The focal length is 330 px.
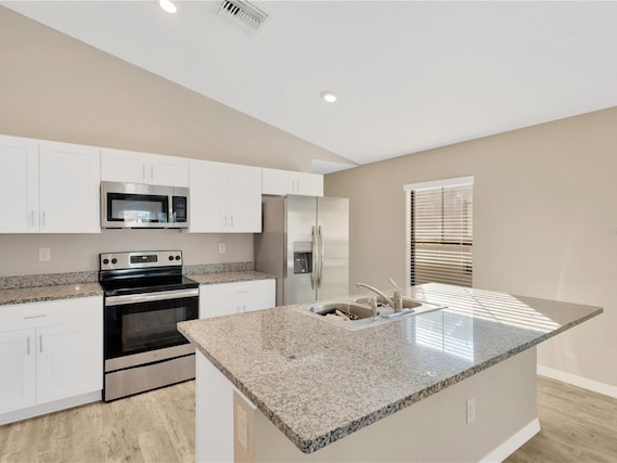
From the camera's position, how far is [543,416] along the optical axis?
247cm

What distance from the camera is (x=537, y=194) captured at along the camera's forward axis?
3175 millimetres

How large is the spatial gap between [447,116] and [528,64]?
2.89 ft

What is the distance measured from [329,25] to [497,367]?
2432 millimetres

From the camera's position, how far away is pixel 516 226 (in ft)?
10.9

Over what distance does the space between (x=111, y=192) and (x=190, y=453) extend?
2084mm

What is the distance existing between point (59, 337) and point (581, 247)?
4.30 m

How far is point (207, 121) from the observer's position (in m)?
3.63

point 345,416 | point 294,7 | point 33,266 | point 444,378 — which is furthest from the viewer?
point 33,266

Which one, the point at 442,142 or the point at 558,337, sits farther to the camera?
the point at 442,142

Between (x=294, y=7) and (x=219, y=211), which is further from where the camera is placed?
(x=219, y=211)

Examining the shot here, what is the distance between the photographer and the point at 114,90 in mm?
3075

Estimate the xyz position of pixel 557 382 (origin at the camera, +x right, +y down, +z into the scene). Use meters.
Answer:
(2.26, 1.37, 3.04)

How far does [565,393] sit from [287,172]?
3.36m

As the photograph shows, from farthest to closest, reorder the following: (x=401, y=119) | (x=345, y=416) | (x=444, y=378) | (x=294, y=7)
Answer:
(x=401, y=119) → (x=294, y=7) → (x=444, y=378) → (x=345, y=416)

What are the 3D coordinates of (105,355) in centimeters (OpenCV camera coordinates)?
(-161, 98, 254)

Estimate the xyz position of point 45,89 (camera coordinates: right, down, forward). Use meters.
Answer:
(-2.29, -1.23, 2.77)

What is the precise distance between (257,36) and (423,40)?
1.22 meters

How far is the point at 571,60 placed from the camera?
2.27 meters

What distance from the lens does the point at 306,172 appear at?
170 inches

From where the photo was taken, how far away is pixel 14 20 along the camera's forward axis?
104 inches

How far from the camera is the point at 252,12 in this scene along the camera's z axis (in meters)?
2.27

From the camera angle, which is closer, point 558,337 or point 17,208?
point 17,208
